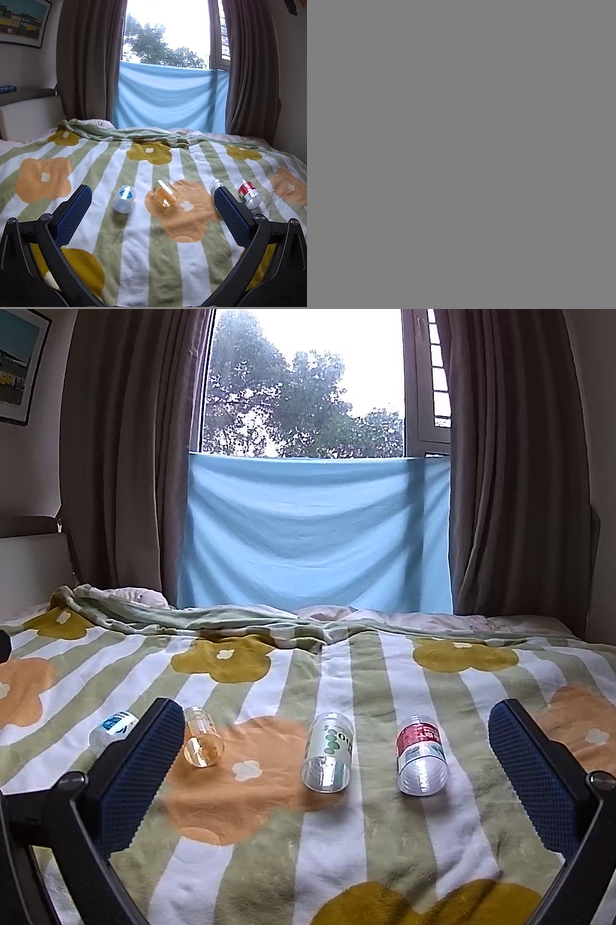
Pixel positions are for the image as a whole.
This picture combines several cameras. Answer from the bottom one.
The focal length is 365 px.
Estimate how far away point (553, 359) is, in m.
1.015
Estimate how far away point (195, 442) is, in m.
1.284
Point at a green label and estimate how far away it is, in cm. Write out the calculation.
Position in the image: (332, 739)
Edge pixels: (310, 736), (353, 744)
Size in the image = √((353 - 310)² + (744 - 736)²) = 44 px
True size ≈ 5.6 cm
Depth = focal length × true size / size in the image = 365 × 5.6 / 44 = 46.5 cm
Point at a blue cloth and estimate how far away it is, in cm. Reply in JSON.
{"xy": [316, 534], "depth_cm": 137.3}
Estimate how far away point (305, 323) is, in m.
1.230
